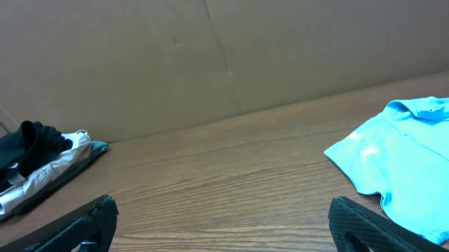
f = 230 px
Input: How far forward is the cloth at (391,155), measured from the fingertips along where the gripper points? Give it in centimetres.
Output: 21.8
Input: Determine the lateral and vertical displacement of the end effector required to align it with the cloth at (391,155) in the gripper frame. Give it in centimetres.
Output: right: 25.2; down: 11.0
